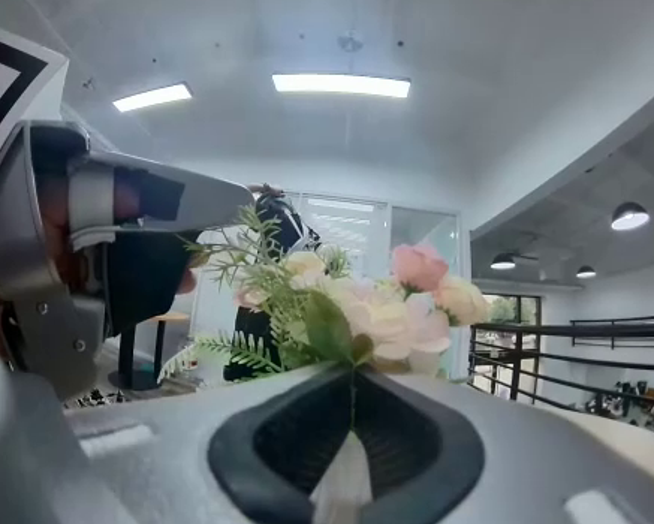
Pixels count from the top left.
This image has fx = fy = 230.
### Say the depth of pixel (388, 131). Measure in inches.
Approx. 111.9 in.

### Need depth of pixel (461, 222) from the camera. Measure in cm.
Approx. 260.1 cm.

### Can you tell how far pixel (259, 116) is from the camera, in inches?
Approx. 116.8 in.

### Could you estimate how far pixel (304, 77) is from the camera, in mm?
Approx. 1616 mm.

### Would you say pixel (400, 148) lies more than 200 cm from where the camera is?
Yes.

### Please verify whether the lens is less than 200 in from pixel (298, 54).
Yes.

